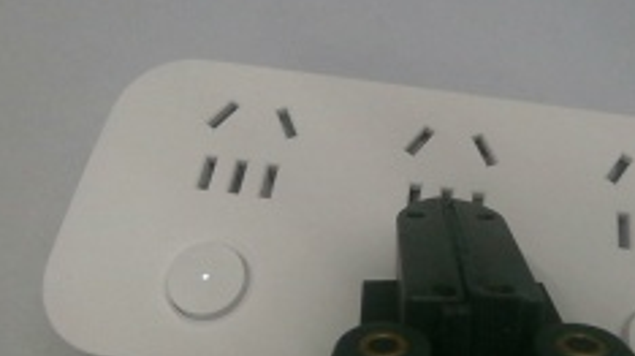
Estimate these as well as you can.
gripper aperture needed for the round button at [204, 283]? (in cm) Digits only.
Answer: 1.4
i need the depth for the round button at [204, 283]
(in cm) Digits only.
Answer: 10.8
